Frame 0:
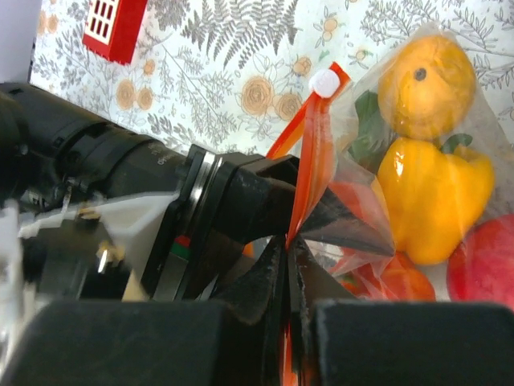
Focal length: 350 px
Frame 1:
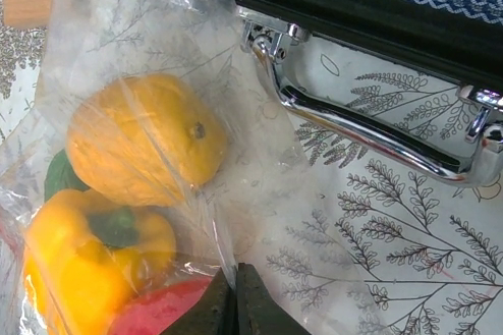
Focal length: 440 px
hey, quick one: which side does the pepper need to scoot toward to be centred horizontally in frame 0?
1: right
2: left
2: left
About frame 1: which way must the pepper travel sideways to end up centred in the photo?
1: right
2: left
1: right
